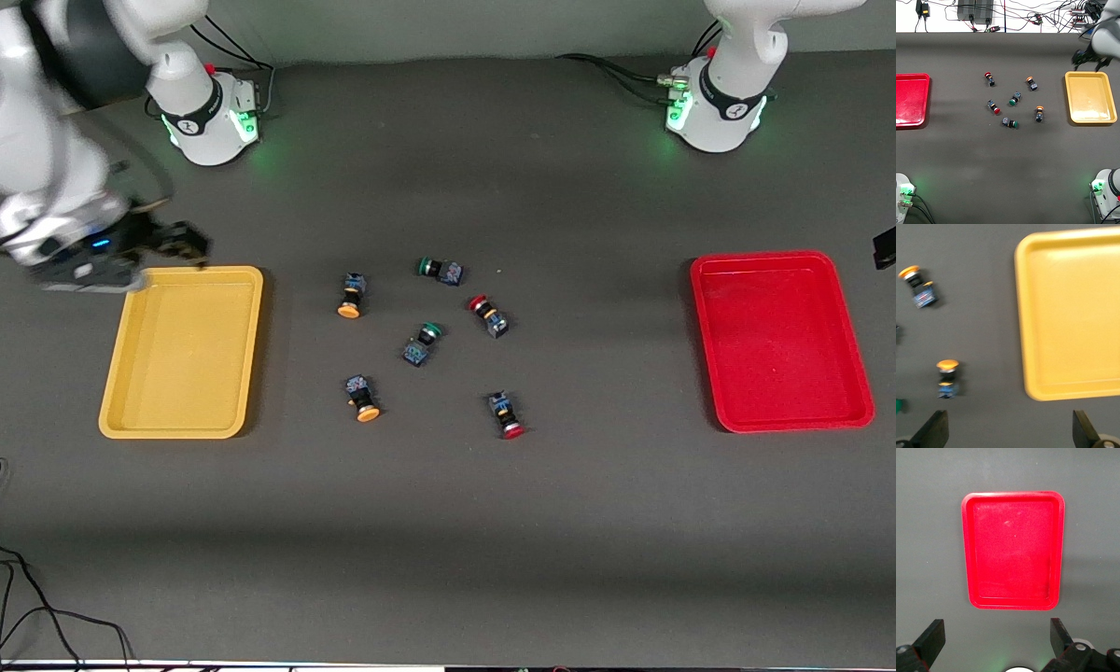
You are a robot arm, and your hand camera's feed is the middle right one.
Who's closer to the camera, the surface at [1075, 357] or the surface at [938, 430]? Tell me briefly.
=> Closer: the surface at [938, 430]
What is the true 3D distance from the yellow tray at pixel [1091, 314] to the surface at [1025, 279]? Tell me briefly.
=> About 15.6 cm.
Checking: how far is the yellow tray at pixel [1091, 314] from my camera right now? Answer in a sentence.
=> It's 43.7 cm away.
